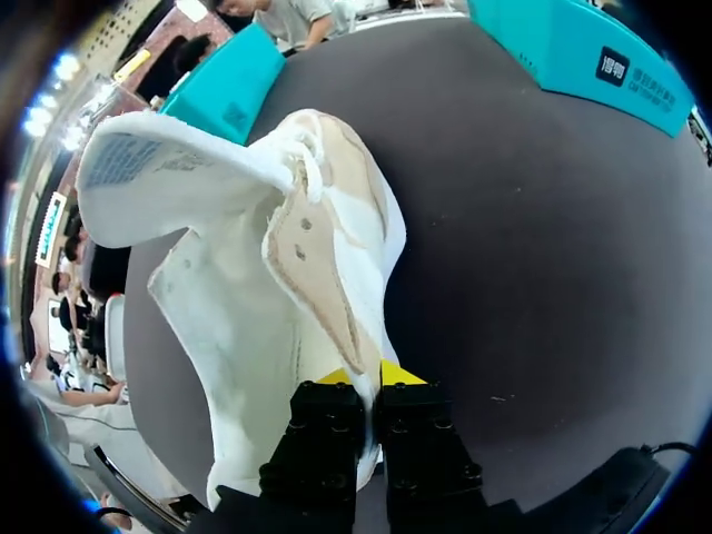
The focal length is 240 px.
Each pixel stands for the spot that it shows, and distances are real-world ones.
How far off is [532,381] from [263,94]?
0.525 m

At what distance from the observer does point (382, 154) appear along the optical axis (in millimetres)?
192

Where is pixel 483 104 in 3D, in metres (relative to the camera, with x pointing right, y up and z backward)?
(0.114, 0.173, -0.172)

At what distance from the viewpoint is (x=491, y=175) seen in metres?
0.158

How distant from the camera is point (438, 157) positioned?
0.175m

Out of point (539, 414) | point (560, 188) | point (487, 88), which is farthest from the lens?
point (487, 88)

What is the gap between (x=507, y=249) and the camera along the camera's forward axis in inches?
5.69

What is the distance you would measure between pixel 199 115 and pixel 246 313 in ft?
0.883

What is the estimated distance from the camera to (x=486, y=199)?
0.511ft

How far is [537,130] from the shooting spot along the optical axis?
150 millimetres

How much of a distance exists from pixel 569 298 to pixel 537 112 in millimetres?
189

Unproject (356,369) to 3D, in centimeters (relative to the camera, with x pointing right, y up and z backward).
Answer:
(-0.6, -3.6, -8.2)

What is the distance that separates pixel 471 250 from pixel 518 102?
186 millimetres

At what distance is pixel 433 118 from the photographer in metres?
0.185

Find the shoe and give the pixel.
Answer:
(257, 289)

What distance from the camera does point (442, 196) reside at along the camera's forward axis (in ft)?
0.549

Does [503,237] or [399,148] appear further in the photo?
[399,148]

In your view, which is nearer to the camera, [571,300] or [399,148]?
[571,300]
